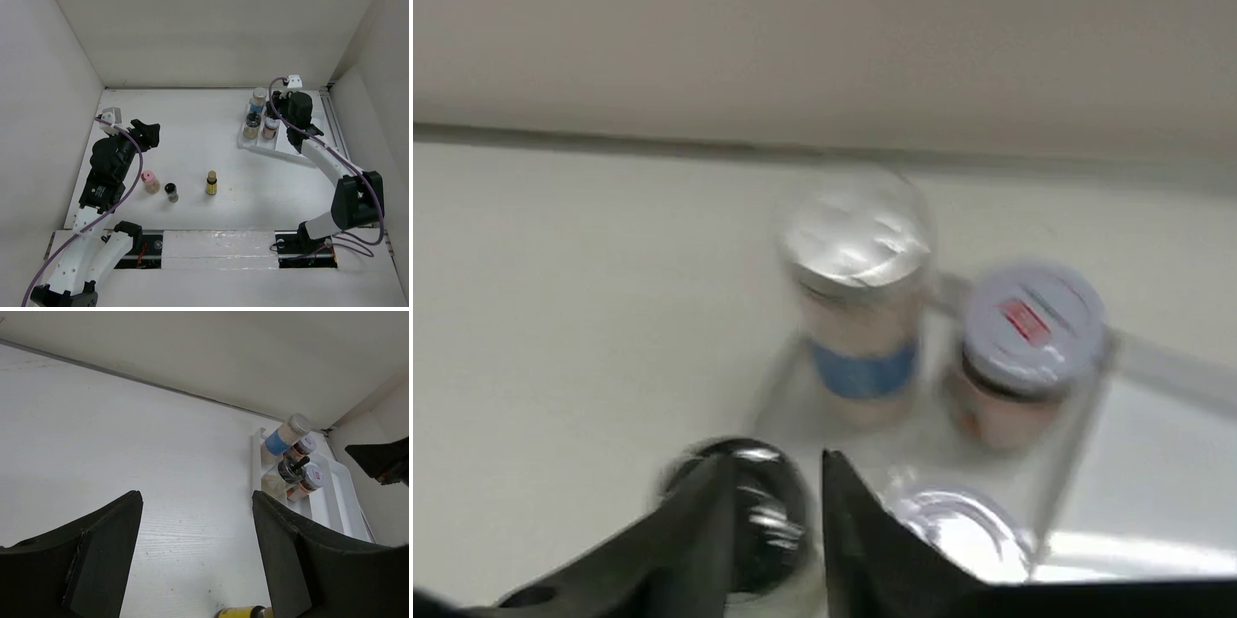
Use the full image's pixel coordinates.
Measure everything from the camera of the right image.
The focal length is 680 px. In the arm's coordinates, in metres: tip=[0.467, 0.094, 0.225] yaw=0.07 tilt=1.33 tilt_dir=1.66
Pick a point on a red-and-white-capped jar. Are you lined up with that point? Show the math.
Red-and-white-capped jar: at (1030, 332)
Going straight down, the gripper lands at: (839, 602)
Offset right in the image ≈ 0.087 m
Offset up in the image ≈ 0.088 m
Image right, in the arm's axes = (cos(yaw), sin(yaw)) = (cos(0.07), sin(0.07)) = (0.998, 0.070)
Image up, in the arm's axes = (-sin(yaw), cos(yaw)) = (-0.070, 0.998)
Move = offset right * image right + offset up * image up = 0.087 * (0.998, 0.070) + 0.088 * (-0.070, 0.998) = (0.081, 0.094) m
New position = tip + move = (0.467, 0.094) + (0.081, 0.094) = (0.548, 0.188) m
Distance to move = sqrt(0.081^2 + 0.094^2) = 0.124 m
Lined up (within 0.02 m)? 0.124 >= 0.02, so no
